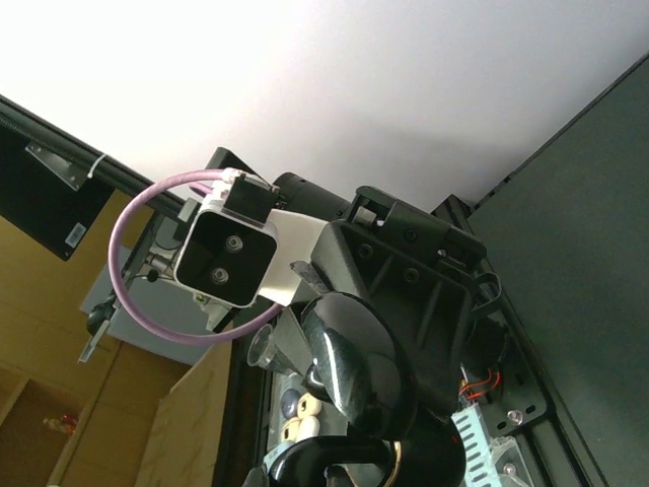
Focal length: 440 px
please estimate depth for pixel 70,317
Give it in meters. The range from the camera to pixel 70,317 is 3.347 m.
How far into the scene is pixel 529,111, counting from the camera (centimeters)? Pixel 529,111 appears at a camera distance of 67.9 cm.
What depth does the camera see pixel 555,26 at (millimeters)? Pixel 555,26 is at a depth of 612 mm.
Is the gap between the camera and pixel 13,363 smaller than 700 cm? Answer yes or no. yes
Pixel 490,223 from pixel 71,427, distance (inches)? The Euclidean distance from pixel 490,223 to pixel 71,427 measures 134.7 in.
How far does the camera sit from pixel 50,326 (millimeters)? The depth of pixel 50,326 is 3235 mm.
